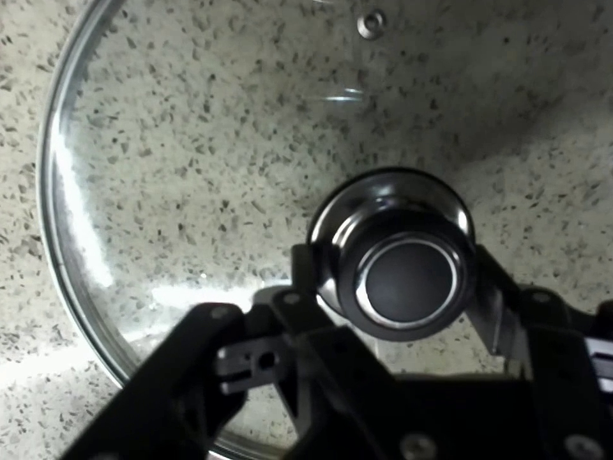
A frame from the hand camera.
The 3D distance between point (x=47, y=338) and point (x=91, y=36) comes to 0.133 m.
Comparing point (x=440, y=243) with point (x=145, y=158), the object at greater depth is point (x=145, y=158).
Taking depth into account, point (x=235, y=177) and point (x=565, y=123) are 0.135 m apart.
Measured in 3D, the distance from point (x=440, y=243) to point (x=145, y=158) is 0.119 m.
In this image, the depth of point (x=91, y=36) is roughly 0.170 m.
